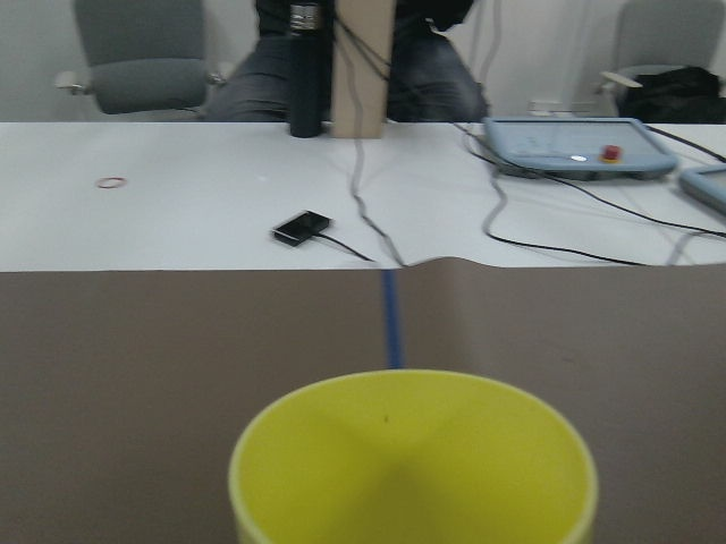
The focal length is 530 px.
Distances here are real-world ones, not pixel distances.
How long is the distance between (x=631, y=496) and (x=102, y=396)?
1.029 ft

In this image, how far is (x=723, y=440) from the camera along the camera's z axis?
1.027ft

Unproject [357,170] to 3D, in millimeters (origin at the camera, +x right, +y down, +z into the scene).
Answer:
(-8, -168, 853)

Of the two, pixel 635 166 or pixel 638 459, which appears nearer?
pixel 638 459

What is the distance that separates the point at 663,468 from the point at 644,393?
0.189 feet

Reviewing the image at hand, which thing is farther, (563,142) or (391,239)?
(563,142)

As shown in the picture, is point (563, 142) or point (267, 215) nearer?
point (267, 215)

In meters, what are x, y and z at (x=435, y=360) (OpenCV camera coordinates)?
(0.050, 0.060, 0.363)

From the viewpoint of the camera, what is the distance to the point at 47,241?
0.654 m

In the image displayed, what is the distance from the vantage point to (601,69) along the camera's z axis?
2.137 m

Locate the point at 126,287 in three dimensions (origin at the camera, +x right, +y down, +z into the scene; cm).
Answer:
(-19.1, 1.1, 42.4)

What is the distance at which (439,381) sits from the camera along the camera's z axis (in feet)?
0.494

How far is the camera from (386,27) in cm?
85.6

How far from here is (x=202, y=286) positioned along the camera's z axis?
0.427 m

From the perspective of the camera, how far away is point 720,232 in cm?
71.6

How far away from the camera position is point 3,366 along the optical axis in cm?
34.9

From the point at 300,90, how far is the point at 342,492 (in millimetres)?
861

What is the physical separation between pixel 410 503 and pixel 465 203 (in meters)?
0.656

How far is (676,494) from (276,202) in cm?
60.4

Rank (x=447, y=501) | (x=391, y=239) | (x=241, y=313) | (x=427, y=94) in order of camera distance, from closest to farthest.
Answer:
(x=447, y=501) → (x=241, y=313) → (x=391, y=239) → (x=427, y=94)

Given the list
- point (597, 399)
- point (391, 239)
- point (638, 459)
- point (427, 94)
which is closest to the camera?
point (638, 459)

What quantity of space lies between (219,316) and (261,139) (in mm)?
624

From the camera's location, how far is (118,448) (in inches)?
11.73
